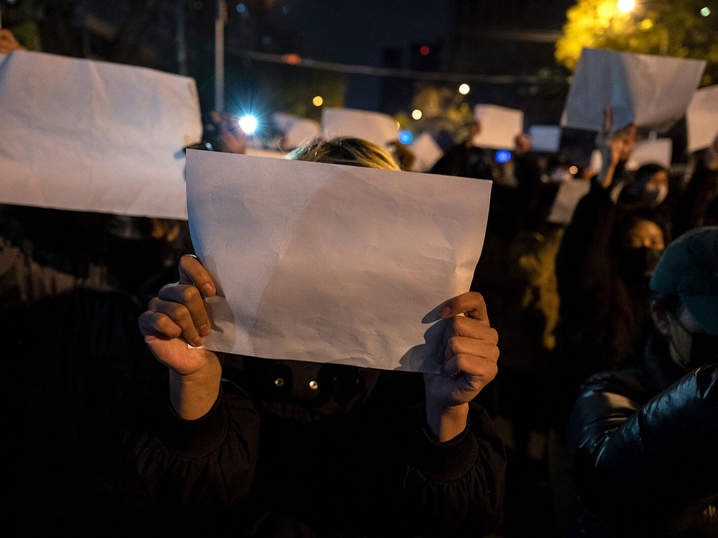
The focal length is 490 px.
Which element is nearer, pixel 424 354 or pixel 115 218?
pixel 424 354

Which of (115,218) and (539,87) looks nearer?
(115,218)

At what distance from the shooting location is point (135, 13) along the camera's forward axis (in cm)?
1395

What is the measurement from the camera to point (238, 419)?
4.88 feet

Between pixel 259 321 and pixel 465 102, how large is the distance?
46121mm

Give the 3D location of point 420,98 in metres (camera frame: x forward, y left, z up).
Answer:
(51.95, -6.56, 18.10)

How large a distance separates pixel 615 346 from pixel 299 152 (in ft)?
7.83

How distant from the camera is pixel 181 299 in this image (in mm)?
1156

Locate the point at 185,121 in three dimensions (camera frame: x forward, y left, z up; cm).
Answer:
(235, 81, 70)

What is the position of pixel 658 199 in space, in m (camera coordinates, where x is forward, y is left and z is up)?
(3.62, -2.26, 0.52)

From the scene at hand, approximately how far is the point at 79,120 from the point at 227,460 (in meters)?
1.59

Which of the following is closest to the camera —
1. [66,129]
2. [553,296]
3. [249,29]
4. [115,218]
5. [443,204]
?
[443,204]

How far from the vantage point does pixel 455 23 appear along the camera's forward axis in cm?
5808

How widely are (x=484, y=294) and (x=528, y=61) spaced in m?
30.8

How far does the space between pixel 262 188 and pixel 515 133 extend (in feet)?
21.0

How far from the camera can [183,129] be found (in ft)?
7.69

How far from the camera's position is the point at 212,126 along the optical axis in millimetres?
3516

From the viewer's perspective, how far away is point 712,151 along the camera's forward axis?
3452 millimetres

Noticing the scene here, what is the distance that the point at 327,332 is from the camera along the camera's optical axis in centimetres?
120

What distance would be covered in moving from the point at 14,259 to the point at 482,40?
40.1 m

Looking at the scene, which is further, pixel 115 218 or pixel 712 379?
pixel 115 218

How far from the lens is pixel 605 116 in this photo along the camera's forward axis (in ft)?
9.55

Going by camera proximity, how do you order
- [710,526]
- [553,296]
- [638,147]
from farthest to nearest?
[638,147], [553,296], [710,526]
